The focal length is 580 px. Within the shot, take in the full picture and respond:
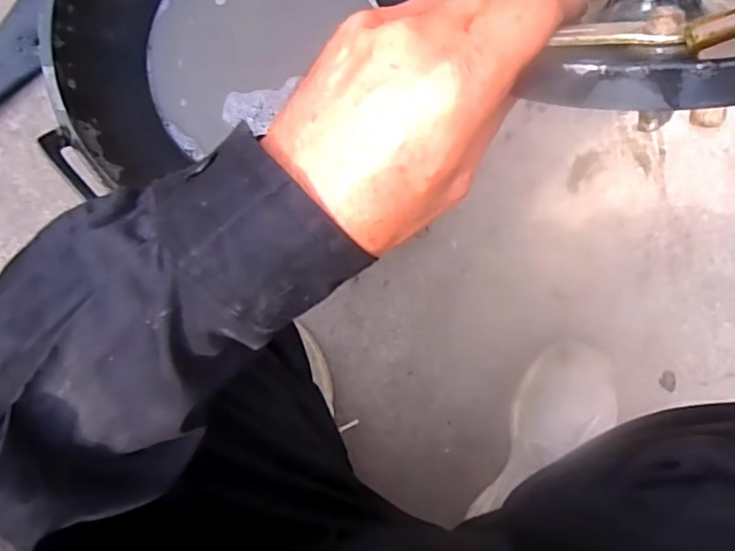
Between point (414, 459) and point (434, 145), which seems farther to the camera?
point (414, 459)

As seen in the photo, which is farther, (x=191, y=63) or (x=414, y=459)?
(x=414, y=459)

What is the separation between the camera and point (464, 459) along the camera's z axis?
0.67 metres

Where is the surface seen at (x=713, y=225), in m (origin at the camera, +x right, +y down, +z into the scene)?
(0.373, -0.057, 0.650)

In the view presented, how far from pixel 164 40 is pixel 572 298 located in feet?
1.73

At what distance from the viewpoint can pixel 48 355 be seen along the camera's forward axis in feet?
0.69

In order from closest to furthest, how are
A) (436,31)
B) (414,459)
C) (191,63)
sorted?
(436,31) → (191,63) → (414,459)

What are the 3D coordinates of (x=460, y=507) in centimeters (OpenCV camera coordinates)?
(10.0, 25.2, 67.2)

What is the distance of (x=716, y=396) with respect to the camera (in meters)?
0.66

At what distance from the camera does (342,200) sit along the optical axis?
20.1 cm

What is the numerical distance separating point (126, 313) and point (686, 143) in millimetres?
626

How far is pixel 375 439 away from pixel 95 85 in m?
0.49

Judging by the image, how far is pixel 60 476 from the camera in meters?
0.21

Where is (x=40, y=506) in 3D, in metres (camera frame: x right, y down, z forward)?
(-0.115, 0.080, 0.204)

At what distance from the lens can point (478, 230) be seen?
2.143ft

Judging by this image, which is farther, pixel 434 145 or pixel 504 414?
pixel 504 414

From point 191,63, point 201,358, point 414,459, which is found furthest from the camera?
point 414,459

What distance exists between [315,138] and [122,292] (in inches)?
3.52

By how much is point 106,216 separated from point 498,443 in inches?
21.47

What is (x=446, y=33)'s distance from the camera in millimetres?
191

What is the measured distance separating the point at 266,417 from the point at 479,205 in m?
0.39

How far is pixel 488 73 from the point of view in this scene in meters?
0.19

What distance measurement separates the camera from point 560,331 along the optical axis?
0.65 m
